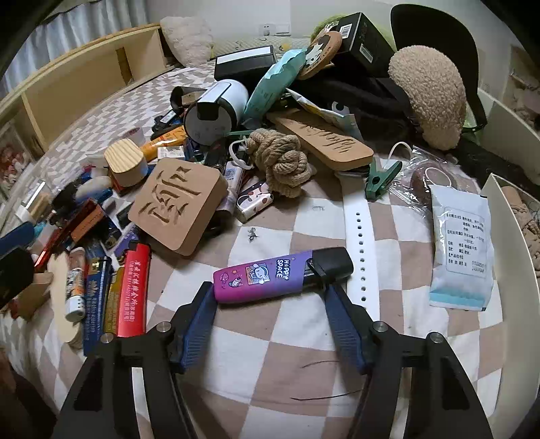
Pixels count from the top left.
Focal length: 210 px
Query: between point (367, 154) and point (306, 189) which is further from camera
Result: point (306, 189)
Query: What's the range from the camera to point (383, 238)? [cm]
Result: 13.6cm
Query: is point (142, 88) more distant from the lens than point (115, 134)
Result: yes
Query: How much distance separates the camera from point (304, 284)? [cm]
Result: 11.4cm
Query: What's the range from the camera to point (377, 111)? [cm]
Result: 17.9cm
